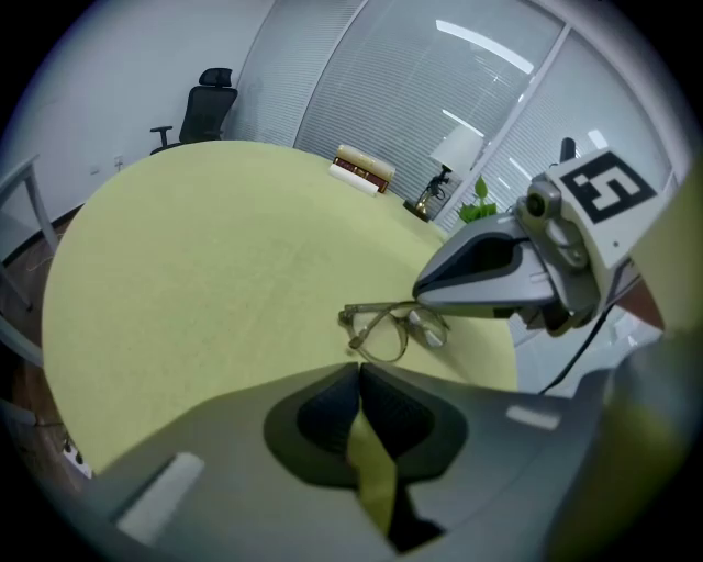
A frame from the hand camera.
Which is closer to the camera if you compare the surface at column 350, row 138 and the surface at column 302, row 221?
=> The surface at column 302, row 221
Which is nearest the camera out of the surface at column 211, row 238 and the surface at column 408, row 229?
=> The surface at column 211, row 238
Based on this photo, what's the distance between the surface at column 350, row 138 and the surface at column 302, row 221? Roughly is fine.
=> 961 mm
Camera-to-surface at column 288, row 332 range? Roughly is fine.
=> 113 mm
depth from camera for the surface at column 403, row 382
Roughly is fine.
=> 74 mm
